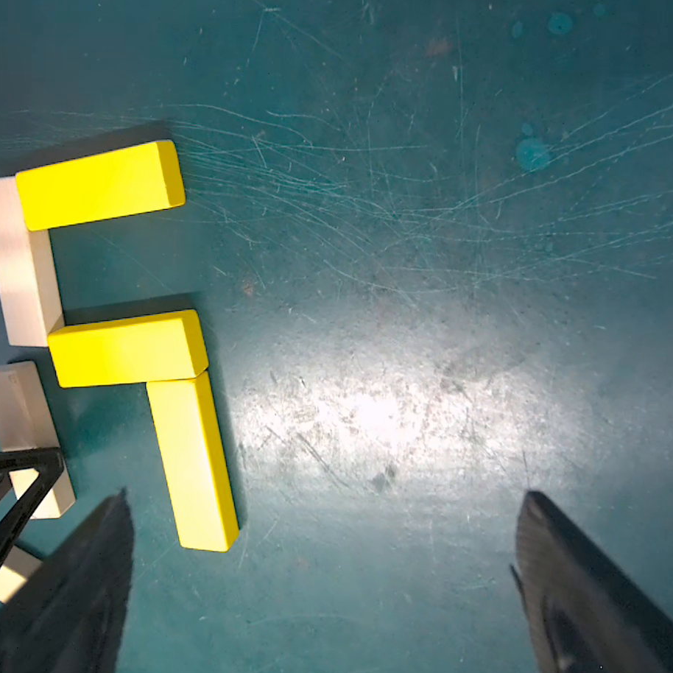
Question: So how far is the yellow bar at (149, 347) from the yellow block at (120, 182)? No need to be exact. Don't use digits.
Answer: Seventy-seven millimetres.

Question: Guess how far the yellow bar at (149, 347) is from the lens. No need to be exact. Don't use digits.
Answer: Two hundred forty-nine millimetres.

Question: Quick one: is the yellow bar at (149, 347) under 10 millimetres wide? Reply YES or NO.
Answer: NO.

